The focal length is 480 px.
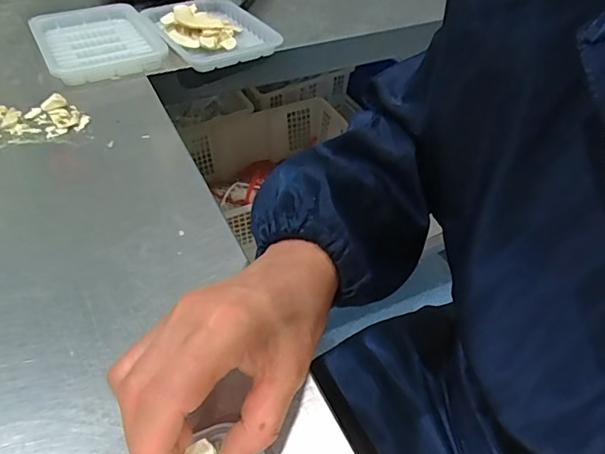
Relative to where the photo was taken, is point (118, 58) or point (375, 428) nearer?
point (375, 428)

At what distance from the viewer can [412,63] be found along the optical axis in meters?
0.366

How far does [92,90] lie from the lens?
0.553 m

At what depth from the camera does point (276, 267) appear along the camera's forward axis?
0.845 ft

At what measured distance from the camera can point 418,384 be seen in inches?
16.66

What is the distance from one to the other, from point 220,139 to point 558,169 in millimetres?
1187

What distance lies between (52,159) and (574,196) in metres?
0.438

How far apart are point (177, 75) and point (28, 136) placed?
7.93 inches

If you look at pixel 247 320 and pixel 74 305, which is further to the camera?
pixel 74 305

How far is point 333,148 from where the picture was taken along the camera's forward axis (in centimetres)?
35.4

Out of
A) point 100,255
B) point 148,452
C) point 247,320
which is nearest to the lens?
point 148,452

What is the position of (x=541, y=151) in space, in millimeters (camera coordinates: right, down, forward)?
(99, -31, 198)

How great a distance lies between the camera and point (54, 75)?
533mm

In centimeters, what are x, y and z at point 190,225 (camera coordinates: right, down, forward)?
(-9.4, -0.1, 40.0)

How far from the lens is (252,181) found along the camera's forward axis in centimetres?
132.2

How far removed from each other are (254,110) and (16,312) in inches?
41.83

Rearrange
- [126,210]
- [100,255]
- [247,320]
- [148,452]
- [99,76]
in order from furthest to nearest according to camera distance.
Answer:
[99,76] > [126,210] > [100,255] > [247,320] > [148,452]

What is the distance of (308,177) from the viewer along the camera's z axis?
292mm

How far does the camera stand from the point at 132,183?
435 millimetres

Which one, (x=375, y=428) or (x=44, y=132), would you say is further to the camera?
(x=44, y=132)

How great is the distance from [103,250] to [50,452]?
0.156m

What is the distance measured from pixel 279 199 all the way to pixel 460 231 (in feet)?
0.348

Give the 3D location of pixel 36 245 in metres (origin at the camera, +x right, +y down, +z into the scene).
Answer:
(-0.210, 0.015, 0.376)
